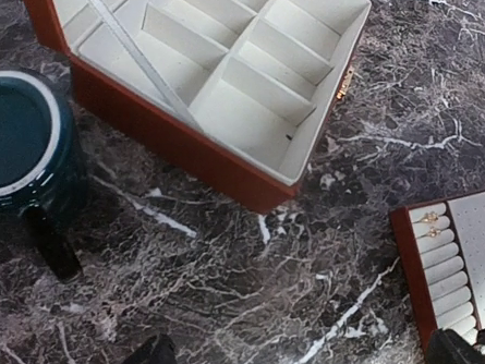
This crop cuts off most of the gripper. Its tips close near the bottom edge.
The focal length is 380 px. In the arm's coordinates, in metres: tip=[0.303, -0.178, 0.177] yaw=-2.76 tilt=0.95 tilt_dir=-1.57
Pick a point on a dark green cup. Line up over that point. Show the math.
Dark green cup: at (22, 182)
Going straight down, the gripper lands at: (189, 332)
Offset right in the picture ~ -0.103 m
Offset up in the picture ~ 0.061 m
Picture right, in the arm's axes = (cos(yaw), sin(yaw)) = (cos(-2.76), sin(-2.76)) = (-0.928, -0.372)
Picture up, in the arm's axes = (-sin(yaw), cos(yaw)) = (0.372, -0.928)
Move = offset right * picture right + offset up * picture up = -0.103 * (-0.928, -0.372) + 0.061 * (0.372, -0.928) = (0.118, -0.018) m
New position = tip + move = (0.303, -0.178) + (0.118, -0.018) = (0.421, -0.196) m
Length of the move = sqrt(0.118**2 + (-0.018)**2) = 0.119 m
Lined up already (within 0.02 m)? 0.119 >= 0.02, so no
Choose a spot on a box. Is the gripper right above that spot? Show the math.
Box: at (244, 29)
Going straight down, the gripper lands at: (189, 332)
Offset right in the picture ~ 0.015 m
Offset up in the picture ~ 0.230 m
Picture right, in the arm's axes = (cos(yaw), sin(yaw)) = (cos(-2.76), sin(-2.76)) = (-0.928, -0.372)
Picture up, in the arm's axes = (-sin(yaw), cos(yaw)) = (0.372, -0.928)
Move = offset right * picture right + offset up * picture up = 0.015 * (-0.928, -0.372) + 0.230 * (0.372, -0.928) = (0.072, -0.219) m
New position = tip + move = (0.303, -0.178) + (0.072, -0.219) = (0.375, -0.397) m
Length of the move = sqrt(0.072**2 + (-0.219)**2) = 0.231 m
Lined up (within 0.02 m)? 0.231 >= 0.02, so no
